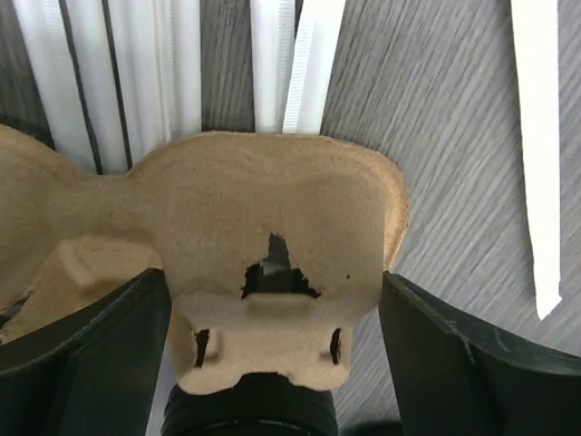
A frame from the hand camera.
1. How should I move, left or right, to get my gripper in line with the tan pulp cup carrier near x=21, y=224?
left
